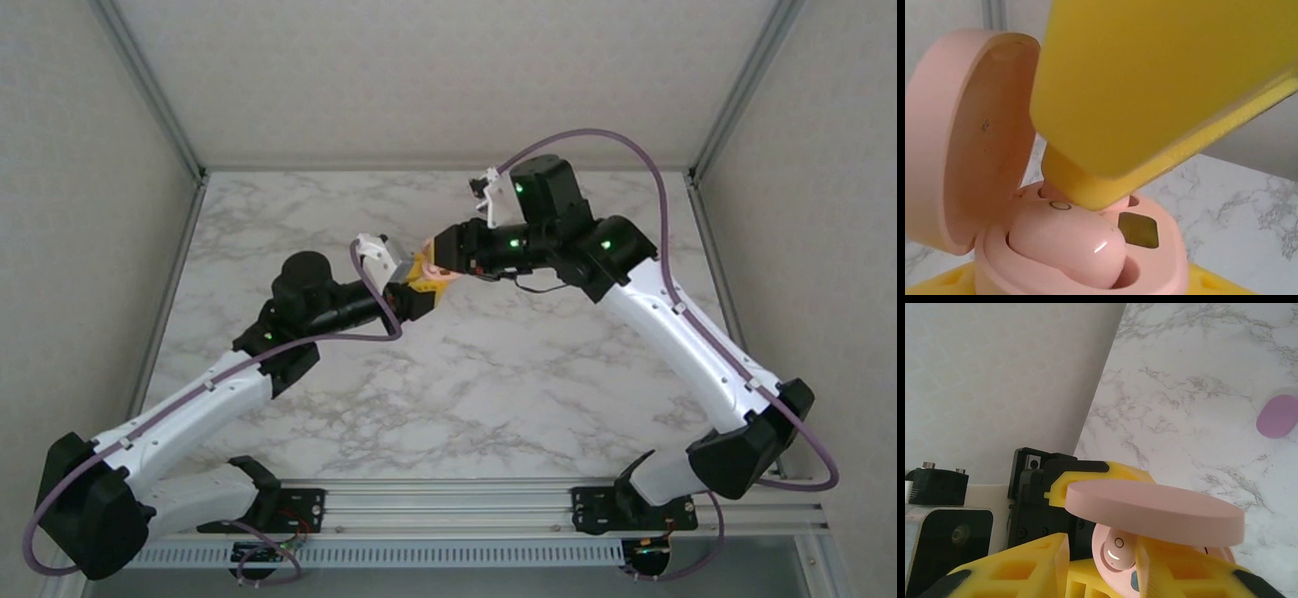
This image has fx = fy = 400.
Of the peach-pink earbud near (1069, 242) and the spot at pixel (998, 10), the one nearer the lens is the peach-pink earbud near (1069, 242).
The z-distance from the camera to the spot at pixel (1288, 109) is 26.3 inches.
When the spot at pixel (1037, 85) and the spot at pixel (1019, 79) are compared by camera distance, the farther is the spot at pixel (1019, 79).
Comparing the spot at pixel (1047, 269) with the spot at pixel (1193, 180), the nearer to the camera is the spot at pixel (1047, 269).
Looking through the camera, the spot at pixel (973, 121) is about 3.1 inches away.
